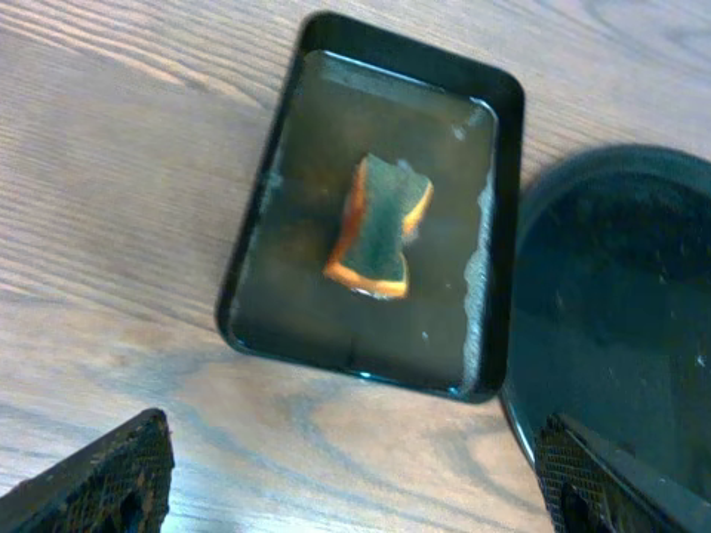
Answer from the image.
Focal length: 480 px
depth at point (148, 205): 12.9 inches
camera-to-point (101, 148) distance: 13.0 inches
point (246, 179) distance from lens: 13.7 inches
